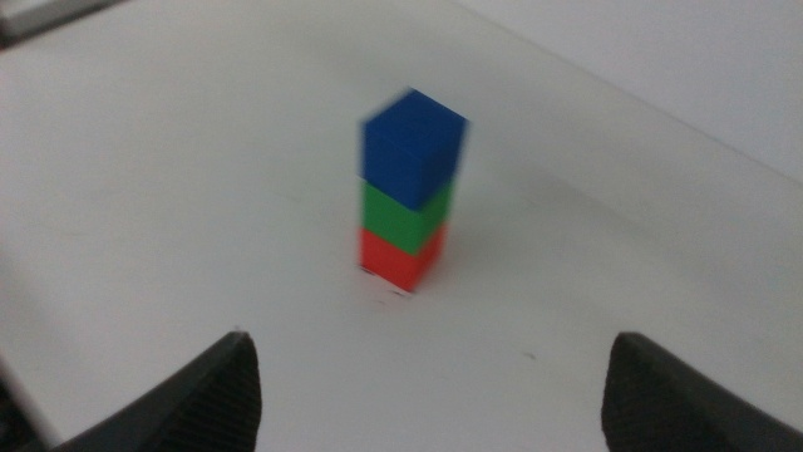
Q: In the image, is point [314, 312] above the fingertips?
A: yes
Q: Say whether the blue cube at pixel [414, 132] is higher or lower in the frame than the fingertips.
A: higher
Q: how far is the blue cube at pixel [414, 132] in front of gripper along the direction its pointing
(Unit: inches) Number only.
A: 10.1
